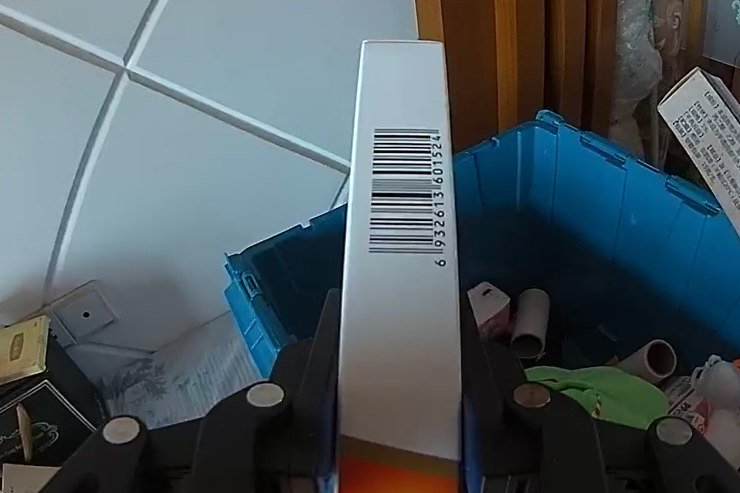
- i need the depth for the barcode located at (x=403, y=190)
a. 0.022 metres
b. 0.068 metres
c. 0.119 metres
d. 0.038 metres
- c. 0.119 metres
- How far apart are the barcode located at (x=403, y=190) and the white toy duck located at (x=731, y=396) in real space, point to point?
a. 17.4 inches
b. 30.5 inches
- a. 17.4 inches
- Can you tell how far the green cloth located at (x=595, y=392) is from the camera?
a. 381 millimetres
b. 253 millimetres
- a. 381 millimetres
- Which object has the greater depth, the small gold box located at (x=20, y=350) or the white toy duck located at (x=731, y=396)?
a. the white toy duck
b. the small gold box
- b. the small gold box
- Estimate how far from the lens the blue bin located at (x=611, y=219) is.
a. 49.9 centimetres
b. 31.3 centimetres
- a. 49.9 centimetres
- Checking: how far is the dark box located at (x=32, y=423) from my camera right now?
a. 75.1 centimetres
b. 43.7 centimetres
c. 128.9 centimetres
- b. 43.7 centimetres
